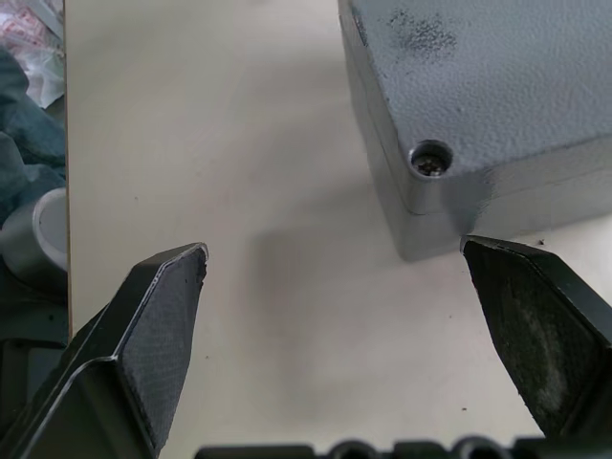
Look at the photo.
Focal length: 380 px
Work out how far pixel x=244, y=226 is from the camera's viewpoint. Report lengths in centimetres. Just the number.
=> 13.7
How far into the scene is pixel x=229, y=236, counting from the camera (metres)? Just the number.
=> 0.137
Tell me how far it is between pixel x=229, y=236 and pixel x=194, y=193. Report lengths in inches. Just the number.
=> 1.0
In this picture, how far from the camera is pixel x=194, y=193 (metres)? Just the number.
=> 0.148
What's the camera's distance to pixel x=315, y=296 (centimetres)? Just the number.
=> 12.2
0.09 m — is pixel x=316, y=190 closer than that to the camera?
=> no
